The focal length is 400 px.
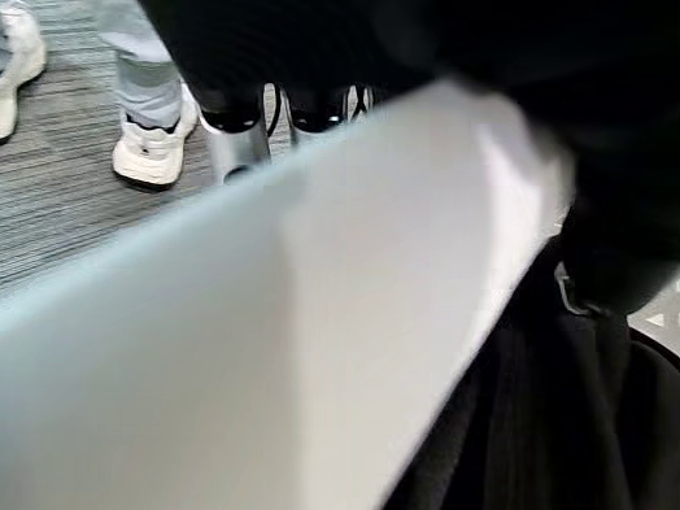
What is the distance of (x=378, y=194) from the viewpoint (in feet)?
0.226

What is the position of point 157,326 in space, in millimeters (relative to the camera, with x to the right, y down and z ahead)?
(-26, 10, 59)

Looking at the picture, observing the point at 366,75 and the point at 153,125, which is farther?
the point at 153,125

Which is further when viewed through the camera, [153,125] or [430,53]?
[153,125]

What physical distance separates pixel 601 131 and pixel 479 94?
0.020 metres

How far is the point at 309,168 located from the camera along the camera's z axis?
6.5cm

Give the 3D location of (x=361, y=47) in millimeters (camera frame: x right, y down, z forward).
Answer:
(4, -34, 68)

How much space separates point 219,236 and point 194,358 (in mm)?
18

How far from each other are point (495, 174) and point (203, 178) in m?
0.787

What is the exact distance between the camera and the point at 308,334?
6.3cm

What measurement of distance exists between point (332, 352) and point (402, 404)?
1.5 cm

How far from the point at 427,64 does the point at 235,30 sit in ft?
0.115

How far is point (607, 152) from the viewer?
67 millimetres

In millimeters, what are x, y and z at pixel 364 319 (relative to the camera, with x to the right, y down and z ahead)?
(4, 11, 66)

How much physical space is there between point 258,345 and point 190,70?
2.36 inches

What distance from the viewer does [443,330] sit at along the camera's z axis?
2.81 inches

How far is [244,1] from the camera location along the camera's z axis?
6.9cm

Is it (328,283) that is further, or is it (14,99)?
(14,99)

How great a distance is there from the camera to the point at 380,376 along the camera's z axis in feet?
0.211

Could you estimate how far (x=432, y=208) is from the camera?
0.228 feet

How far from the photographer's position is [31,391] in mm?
54
